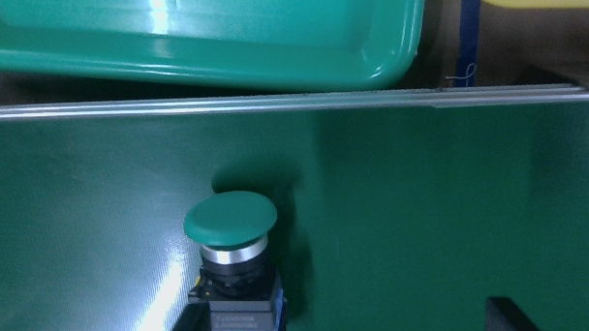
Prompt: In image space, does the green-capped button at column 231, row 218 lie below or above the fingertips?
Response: In the photo, the green-capped button at column 231, row 218 is above the fingertips.

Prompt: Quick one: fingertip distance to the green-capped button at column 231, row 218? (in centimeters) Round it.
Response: Around 6 cm to the green-capped button at column 231, row 218.

